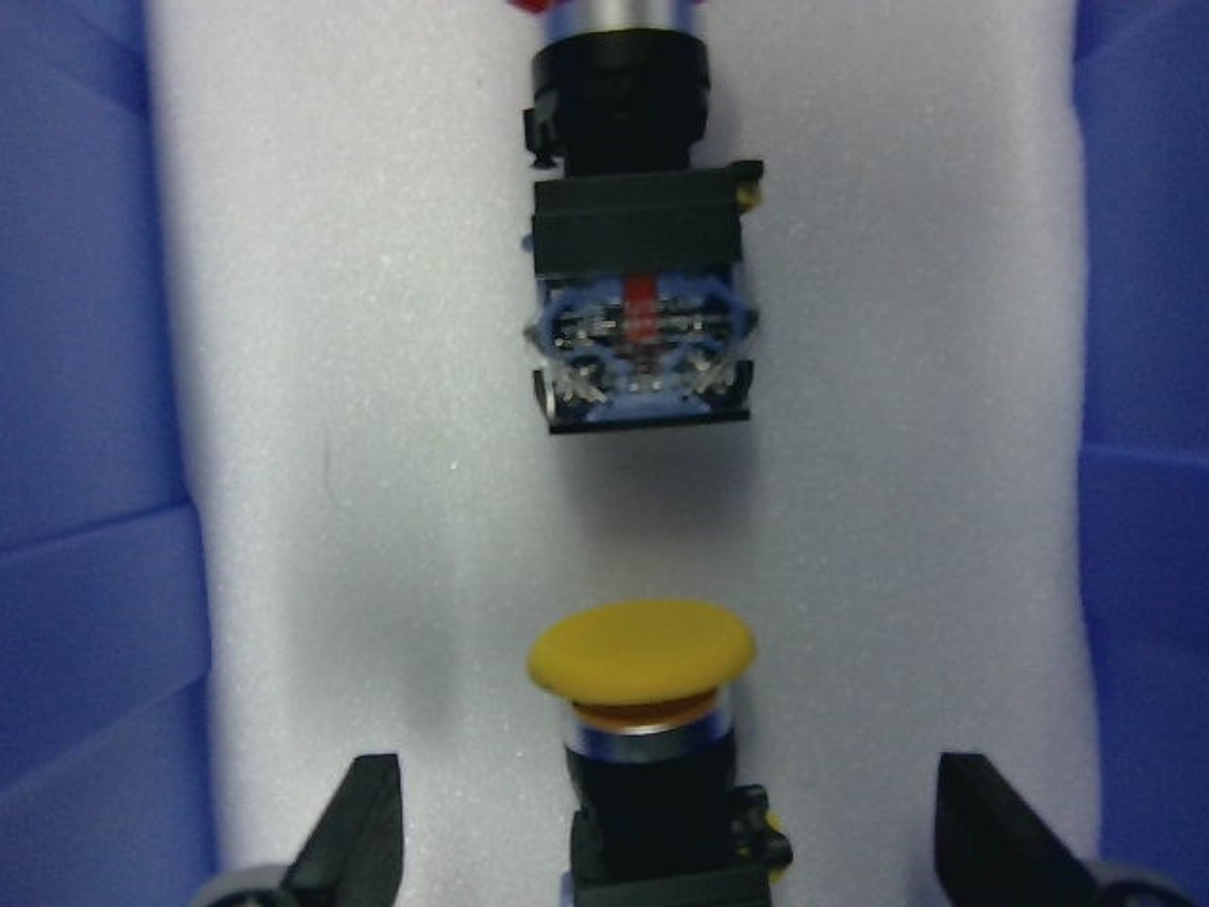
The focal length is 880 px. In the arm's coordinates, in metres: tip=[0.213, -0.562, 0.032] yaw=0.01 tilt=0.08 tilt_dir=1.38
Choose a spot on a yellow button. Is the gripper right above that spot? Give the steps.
Yellow button: pixel (656, 650)
Going straight down, the gripper lands at: (677, 771)
Error right in the picture: about -0.005 m
Error up in the picture: about 0.025 m
Picture right, in the arm's axes = (cos(yaw), sin(yaw)) = (cos(0.01), sin(0.01)) = (1.000, 0.010)
Picture up, in the arm's axes = (-sin(yaw), cos(yaw)) = (-0.010, 1.000)
Move = error right * picture right + error up * picture up = -0.005 * (1.000, 0.010) + 0.025 * (-0.010, 1.000) = (-0.005, 0.025) m
Goal = tip + move = (0.213, -0.562) + (-0.005, 0.025) = (0.208, -0.537) m
Length of the move = sqrt((-0.005)^2 + 0.025^2) = 0.025 m
Lined up (within 0.02 m)? 0.025 >= 0.02, so no
